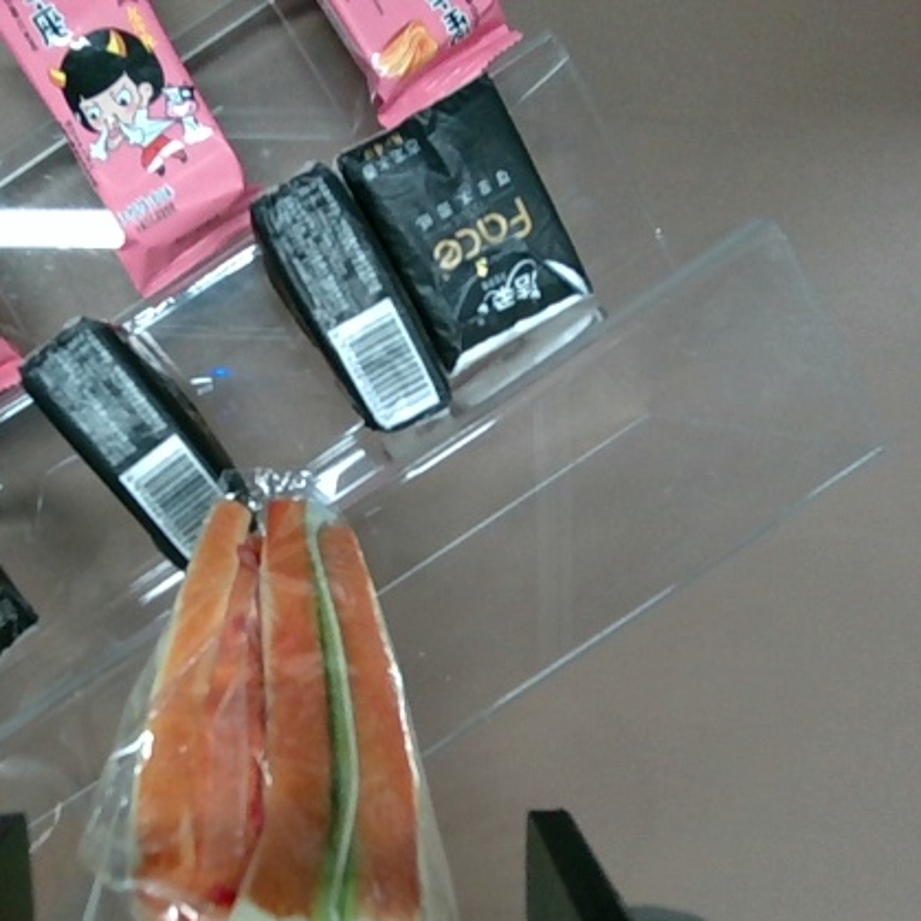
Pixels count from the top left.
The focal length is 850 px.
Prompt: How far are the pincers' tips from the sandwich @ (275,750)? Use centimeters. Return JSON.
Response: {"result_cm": 1.3}

